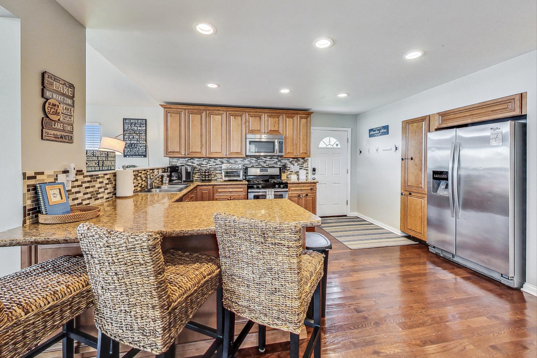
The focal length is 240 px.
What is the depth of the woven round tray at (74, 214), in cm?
142.0
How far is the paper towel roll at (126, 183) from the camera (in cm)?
246.1
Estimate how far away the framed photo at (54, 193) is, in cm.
148.0
